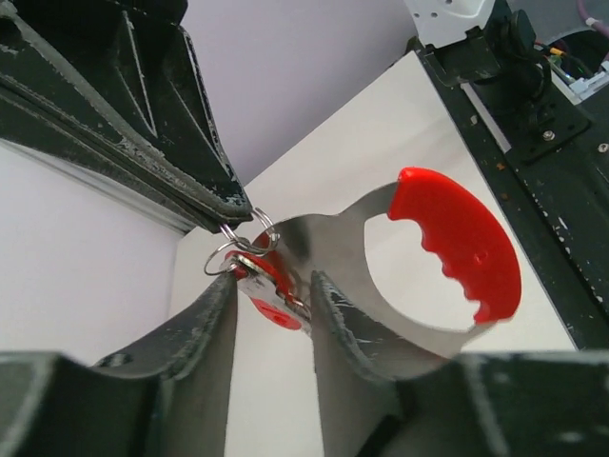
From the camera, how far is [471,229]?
0.16 m

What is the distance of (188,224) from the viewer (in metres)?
1.07

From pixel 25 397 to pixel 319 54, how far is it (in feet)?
2.69

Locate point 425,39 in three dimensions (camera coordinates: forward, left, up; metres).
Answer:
(0.433, -0.125, 0.196)

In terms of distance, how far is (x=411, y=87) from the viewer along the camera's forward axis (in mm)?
680

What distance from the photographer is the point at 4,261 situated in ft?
2.30

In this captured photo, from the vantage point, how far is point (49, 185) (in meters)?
0.84

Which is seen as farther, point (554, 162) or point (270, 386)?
point (270, 386)

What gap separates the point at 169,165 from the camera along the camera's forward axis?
0.12 meters

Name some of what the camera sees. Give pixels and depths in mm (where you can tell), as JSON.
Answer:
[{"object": "small ring", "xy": [239, 249]}, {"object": "keyring", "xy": [271, 240]}, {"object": "key", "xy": [281, 309], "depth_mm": 160}]

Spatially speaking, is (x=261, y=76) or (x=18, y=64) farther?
(x=261, y=76)

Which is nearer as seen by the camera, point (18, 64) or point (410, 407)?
point (410, 407)

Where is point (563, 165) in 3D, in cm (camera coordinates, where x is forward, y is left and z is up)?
(44.5, -27.1, 6.6)

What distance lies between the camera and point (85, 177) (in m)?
0.91

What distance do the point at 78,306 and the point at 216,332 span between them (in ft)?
2.67

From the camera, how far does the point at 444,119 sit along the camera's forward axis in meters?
0.60

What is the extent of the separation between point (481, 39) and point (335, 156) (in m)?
0.35

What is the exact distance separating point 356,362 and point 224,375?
0.04 meters
